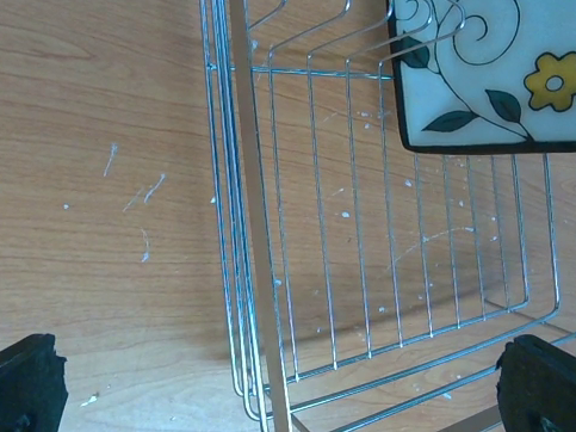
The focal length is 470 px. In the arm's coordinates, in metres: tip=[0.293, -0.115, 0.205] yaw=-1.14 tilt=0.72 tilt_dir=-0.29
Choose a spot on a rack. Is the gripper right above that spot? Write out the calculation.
Rack: at (386, 267)
Spot straight below the gripper: (108, 281)
Offset right in the image ≈ 0.206 m
Offset up in the image ≈ 0.001 m
Image right, in the arm's axes = (cos(yaw), sin(yaw)) = (cos(-1.14), sin(-1.14)) = (0.418, -0.909)
Image up, in the arm's axes = (-sin(yaw), cos(yaw)) = (0.909, 0.418)
Move = offset right × image right + offset up × image up = 0.206 × (0.418, -0.909) + 0.001 × (0.909, 0.418) = (0.087, -0.187) m
Target = tip + move = (0.293, -0.115) + (0.087, -0.187) = (0.380, -0.302) m
Length of the move = √(0.087² + (-0.187)²) = 0.206 m
Lined up (within 0.02 m)? 0.206 ≥ 0.02, so no
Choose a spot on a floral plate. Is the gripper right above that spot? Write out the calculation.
Floral plate: at (547, 68)
Spot straight below the gripper: (108, 281)
Offset right in the image ≈ 0.214 m
Offset up in the image ≈ 0.121 m
Image right, in the arm's axes = (cos(yaw), sin(yaw)) = (cos(-1.14), sin(-1.14)) = (0.418, -0.909)
Image up, in the arm's axes = (-sin(yaw), cos(yaw)) = (0.909, 0.418)
Move = offset right × image right + offset up × image up = 0.214 × (0.418, -0.909) + 0.121 × (0.909, 0.418) = (0.199, -0.144) m
Target = tip + move = (0.293, -0.115) + (0.199, -0.144) = (0.492, -0.259) m
Length of the move = √(0.199² + (-0.144)²) = 0.246 m
Lined up (within 0.02 m)? 0.246 ≥ 0.02, so no
